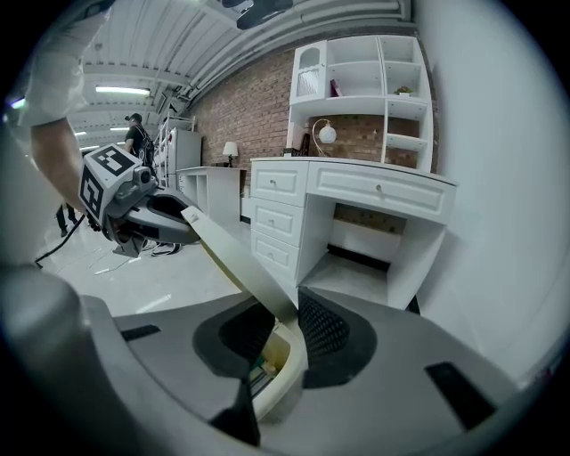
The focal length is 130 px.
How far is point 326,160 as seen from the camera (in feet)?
1.763

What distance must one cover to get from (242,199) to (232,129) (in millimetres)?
1127

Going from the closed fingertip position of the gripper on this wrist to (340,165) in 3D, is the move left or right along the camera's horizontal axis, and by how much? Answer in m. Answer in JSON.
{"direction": "right", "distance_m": 0.228}

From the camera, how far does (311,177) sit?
0.593 metres

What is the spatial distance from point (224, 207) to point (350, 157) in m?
1.545

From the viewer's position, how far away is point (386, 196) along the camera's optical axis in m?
0.436

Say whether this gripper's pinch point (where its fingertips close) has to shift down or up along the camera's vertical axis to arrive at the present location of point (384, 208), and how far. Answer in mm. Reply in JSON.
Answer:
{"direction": "up", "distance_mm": 107}

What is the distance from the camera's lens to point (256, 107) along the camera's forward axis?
4.695ft

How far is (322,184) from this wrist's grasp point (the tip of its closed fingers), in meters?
0.541

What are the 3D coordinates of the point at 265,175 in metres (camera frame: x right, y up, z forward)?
(-0.119, 0.269, 0.743)

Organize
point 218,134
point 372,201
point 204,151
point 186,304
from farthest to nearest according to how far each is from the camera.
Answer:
1. point 204,151
2. point 218,134
3. point 186,304
4. point 372,201

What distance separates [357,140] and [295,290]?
1269mm

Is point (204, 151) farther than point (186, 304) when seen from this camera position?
Yes

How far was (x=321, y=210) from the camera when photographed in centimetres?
85.2

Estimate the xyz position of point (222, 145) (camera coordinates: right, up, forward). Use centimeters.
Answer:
(-108.3, 130.0, 196.2)

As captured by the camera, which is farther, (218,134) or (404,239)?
(218,134)

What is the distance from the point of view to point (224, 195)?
1.620 meters

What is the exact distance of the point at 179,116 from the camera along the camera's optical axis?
9.252 feet

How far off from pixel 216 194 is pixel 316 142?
125.5 centimetres

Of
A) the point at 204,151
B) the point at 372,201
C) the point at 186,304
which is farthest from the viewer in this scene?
the point at 204,151

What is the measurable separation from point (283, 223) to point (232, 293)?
52.0 centimetres

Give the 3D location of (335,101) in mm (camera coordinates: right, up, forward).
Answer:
(354, 881, 754)

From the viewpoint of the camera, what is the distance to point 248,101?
147.6 cm

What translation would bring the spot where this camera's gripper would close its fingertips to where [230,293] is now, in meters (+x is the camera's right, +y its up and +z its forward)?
(-0.331, -0.370, 0.614)

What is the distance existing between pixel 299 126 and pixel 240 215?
1.419m

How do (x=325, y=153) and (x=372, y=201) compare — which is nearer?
(x=372, y=201)

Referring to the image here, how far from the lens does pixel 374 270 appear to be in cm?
103.4
